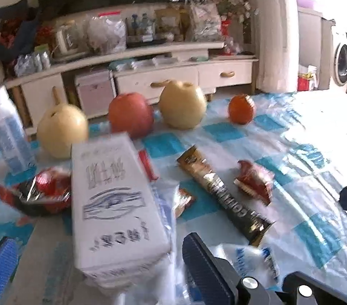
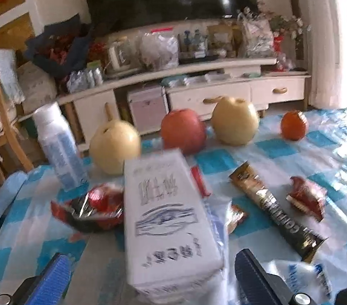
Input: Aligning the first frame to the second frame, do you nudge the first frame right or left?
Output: right
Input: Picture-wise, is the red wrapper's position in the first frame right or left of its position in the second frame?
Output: left
